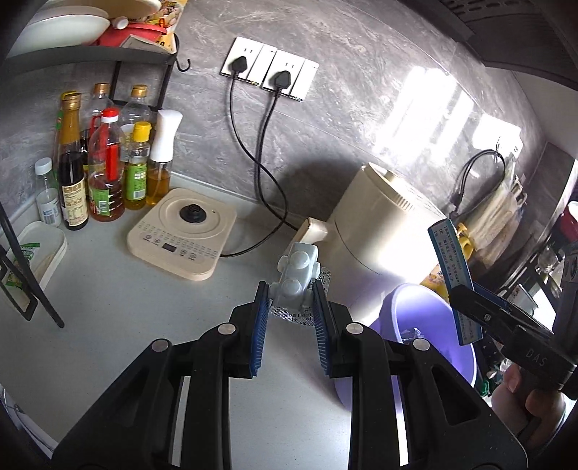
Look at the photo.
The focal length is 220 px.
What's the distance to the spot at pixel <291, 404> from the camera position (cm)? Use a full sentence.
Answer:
The depth of the spot at pixel <291, 404> is 24.2 centimeters.
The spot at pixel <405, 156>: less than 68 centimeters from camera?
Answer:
Yes.
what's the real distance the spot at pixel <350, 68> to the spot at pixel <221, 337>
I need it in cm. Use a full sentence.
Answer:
A string stretched from the spot at pixel <350, 68> to the spot at pixel <221, 337> would measure 48.1 centimeters.
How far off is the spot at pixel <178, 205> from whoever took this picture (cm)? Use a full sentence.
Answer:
Looking through the camera, the spot at pixel <178, 205> is about 43.3 centimeters away.
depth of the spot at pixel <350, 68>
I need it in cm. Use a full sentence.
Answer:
The camera is separated from the spot at pixel <350, 68> by 34.7 centimeters.
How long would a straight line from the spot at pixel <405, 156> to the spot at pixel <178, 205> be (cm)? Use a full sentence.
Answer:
distance from the spot at pixel <405, 156> to the spot at pixel <178, 205> is roughly 52.9 centimeters
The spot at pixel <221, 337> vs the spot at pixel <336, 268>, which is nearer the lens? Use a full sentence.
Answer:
From the camera's viewpoint, the closer of the spot at pixel <221, 337> and the spot at pixel <336, 268> is the spot at pixel <221, 337>.
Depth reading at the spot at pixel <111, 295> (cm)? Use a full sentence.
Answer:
Along the camera's viewing axis, the spot at pixel <111, 295> is 24.8 centimeters out.
